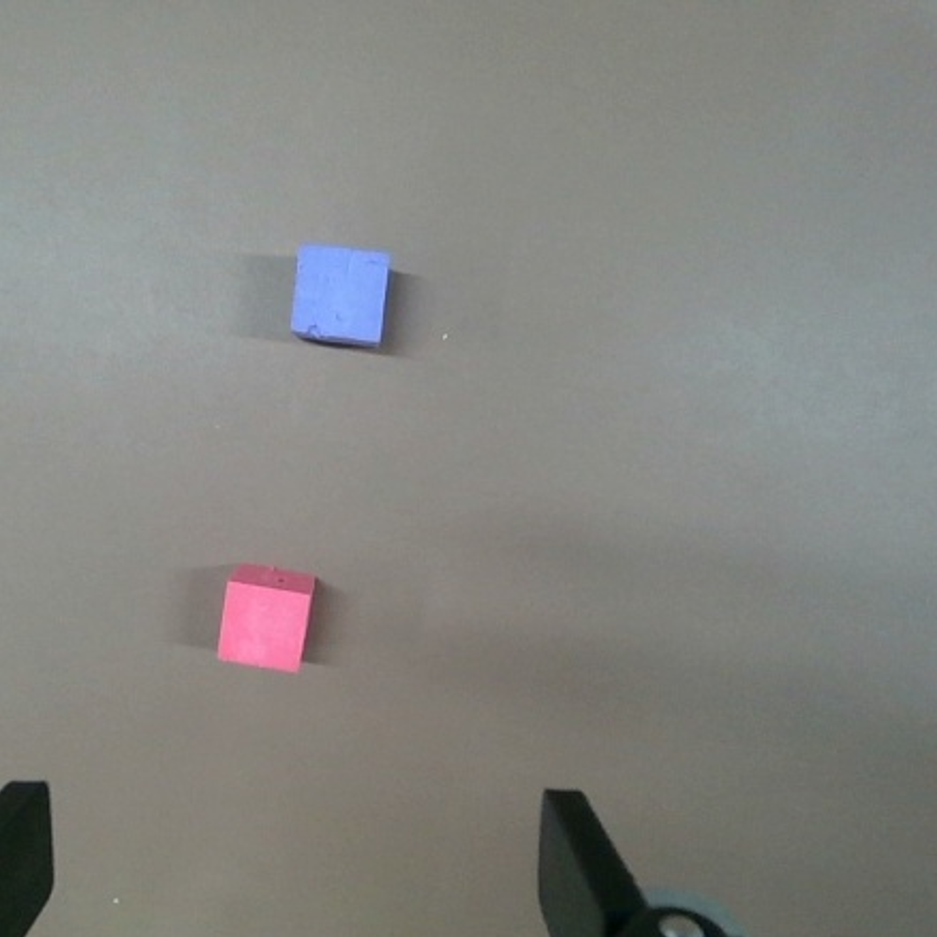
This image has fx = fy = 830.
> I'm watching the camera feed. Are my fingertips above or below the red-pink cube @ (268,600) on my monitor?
below
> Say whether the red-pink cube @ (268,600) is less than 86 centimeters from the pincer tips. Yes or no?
yes
